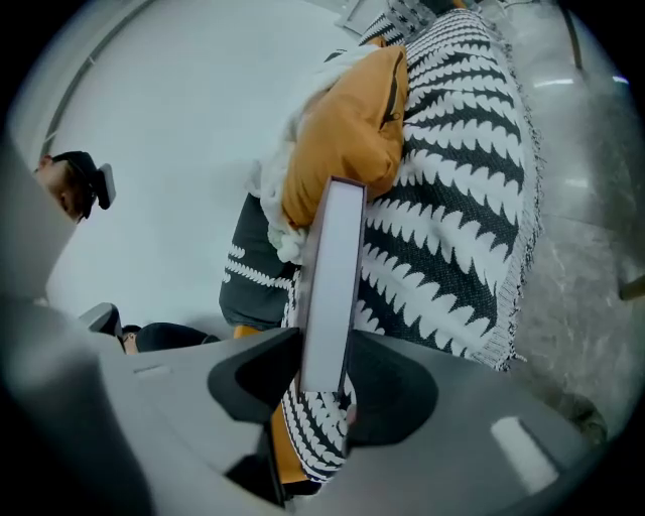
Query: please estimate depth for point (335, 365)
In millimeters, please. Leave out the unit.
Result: 85
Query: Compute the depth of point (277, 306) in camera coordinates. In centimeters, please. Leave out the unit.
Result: 55.2
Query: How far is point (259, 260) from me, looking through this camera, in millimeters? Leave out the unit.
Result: 526
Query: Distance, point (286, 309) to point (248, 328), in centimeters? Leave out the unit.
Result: 18.3
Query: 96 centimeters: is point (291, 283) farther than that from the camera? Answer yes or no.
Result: No
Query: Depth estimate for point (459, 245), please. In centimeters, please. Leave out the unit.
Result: 9.7
